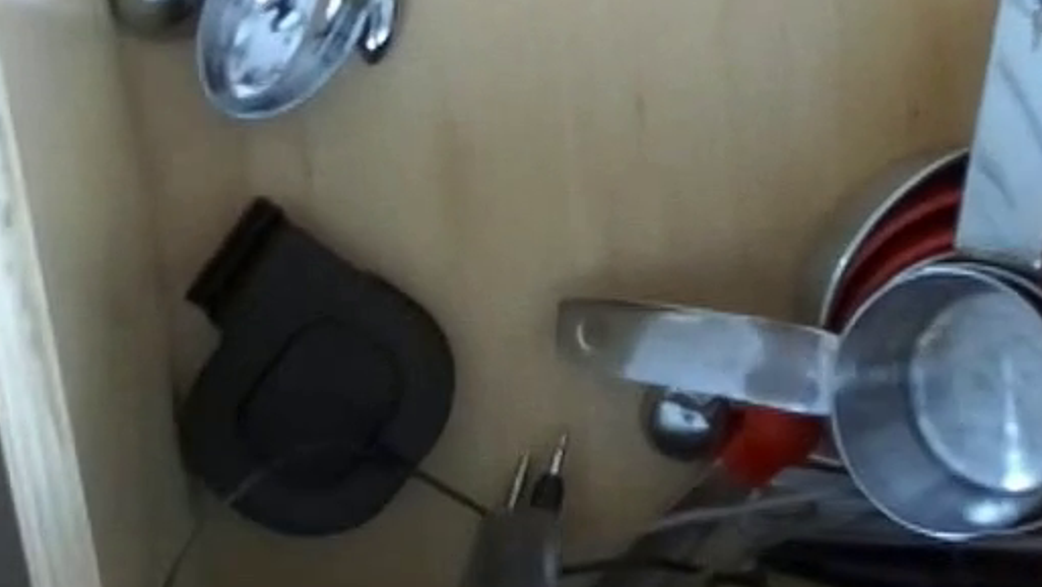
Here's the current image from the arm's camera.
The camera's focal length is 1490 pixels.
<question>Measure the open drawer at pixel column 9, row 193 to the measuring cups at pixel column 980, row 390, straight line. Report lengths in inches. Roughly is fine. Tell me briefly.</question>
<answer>Roughly 7 inches in a straight line.</answer>
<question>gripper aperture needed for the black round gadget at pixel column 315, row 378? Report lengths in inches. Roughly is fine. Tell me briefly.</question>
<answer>Roughly 2 inches.</answer>
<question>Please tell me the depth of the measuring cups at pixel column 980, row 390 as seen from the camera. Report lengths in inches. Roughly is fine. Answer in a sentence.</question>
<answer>I'd say 12 inches.</answer>
